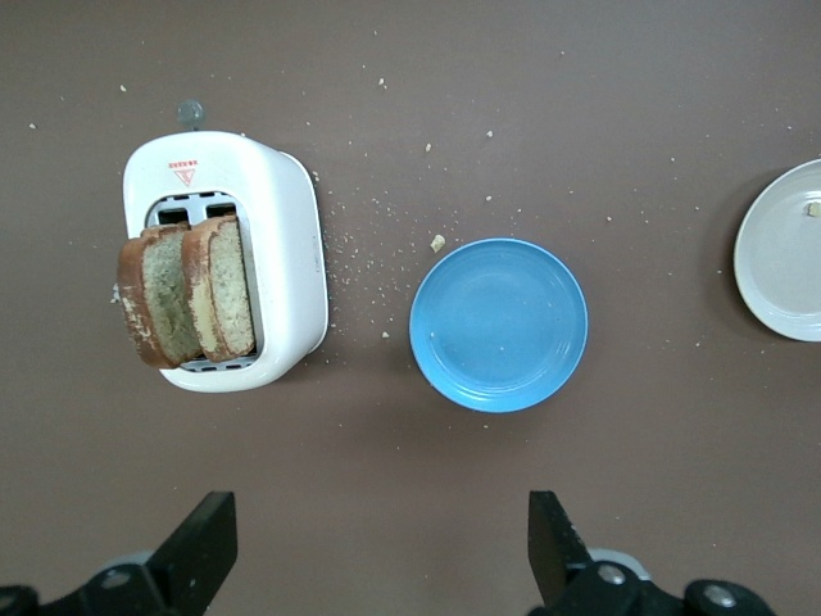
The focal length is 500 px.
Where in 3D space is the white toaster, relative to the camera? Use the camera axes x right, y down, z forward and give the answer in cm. (-17.8, -11.1, 40.1)
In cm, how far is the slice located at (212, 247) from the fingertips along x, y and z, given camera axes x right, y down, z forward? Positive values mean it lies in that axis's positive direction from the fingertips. (-13.3, -10.9, 18.6)
